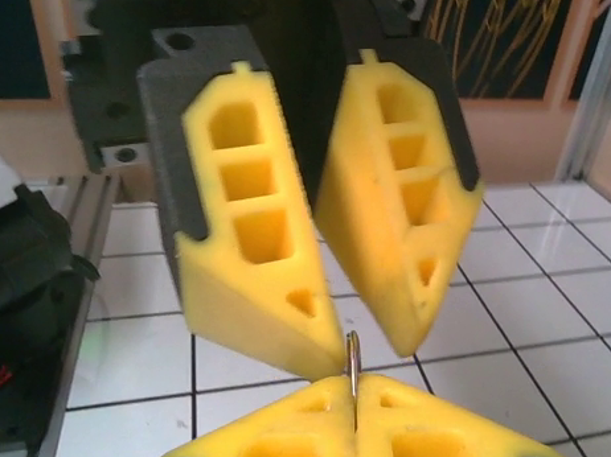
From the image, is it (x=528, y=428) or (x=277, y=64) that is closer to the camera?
(x=277, y=64)

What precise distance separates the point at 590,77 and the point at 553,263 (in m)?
0.350

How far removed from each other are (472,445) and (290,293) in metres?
0.043

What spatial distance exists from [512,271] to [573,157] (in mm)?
362

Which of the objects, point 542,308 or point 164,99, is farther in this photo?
point 542,308

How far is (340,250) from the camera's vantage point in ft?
0.446

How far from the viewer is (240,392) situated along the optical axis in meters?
0.448

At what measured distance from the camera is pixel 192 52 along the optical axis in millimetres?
110

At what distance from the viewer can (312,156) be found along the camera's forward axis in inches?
5.81

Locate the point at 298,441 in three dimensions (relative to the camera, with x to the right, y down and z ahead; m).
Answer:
(-0.001, 0.029, 0.072)

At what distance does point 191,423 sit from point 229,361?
6.7 centimetres

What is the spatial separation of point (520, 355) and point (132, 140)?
453mm

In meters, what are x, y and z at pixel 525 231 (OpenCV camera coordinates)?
(0.292, 0.004, 0.672)

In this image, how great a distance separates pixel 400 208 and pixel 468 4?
2.245ft

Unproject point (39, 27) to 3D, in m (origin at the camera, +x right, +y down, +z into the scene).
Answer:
(-0.309, -0.235, 0.620)

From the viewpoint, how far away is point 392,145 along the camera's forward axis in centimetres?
11.3

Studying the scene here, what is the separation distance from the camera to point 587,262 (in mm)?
621

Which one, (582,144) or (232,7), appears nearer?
(232,7)

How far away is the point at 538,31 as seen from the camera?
0.725m

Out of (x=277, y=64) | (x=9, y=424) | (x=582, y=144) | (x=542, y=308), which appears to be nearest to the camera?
(x=277, y=64)

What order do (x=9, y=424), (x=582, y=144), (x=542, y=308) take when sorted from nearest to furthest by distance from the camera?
(x=9, y=424) < (x=542, y=308) < (x=582, y=144)

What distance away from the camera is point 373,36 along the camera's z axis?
0.393 ft

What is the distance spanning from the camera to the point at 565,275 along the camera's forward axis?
59.7 centimetres
